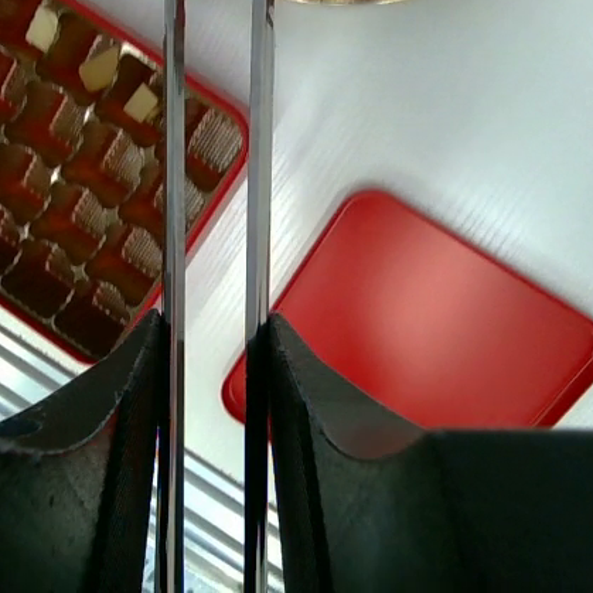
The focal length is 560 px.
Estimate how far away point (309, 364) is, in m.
0.10
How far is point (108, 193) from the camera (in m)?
0.34
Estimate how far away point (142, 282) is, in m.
0.36
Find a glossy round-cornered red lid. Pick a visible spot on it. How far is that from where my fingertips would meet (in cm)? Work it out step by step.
Where the fingertips would meet: pixel (215, 319), depth ≈ 14.9 cm
Glossy round-cornered red lid: pixel (452, 338), depth ≈ 34.8 cm
Ahead = object depth - fingertip depth = 34.8 - 14.9 = 19.9 cm
Right of the fingertips ≈ 14.6 cm
Down from the fingertips ≈ 3.7 cm
Straight-line distance = √(ahead² + right² + down²) = √(19.9² + 14.6² + 3.7²) = 25.0 cm
